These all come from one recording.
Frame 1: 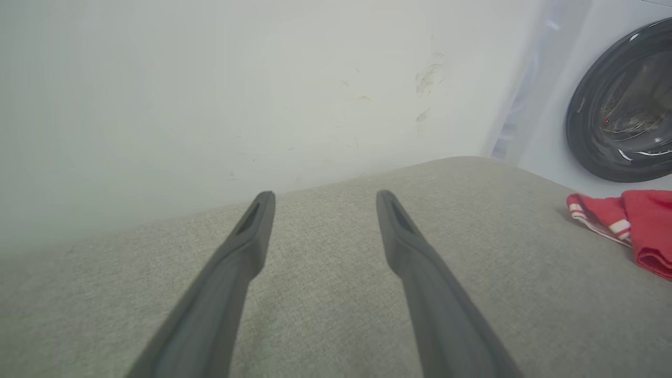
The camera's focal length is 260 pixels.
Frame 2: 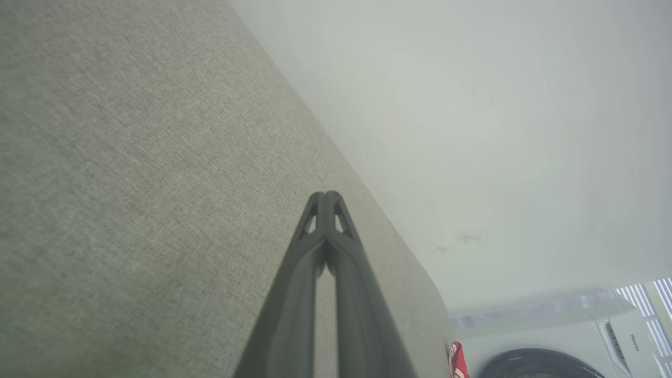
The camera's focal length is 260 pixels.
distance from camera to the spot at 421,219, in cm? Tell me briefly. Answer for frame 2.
Roughly 81.0 cm from the viewpoint.
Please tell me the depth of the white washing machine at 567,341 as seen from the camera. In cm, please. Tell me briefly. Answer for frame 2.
Around 83.4 cm.
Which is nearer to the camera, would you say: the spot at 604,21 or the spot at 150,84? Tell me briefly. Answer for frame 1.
Should be the spot at 150,84.
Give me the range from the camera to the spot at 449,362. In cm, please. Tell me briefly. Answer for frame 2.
Around 46.5 cm.
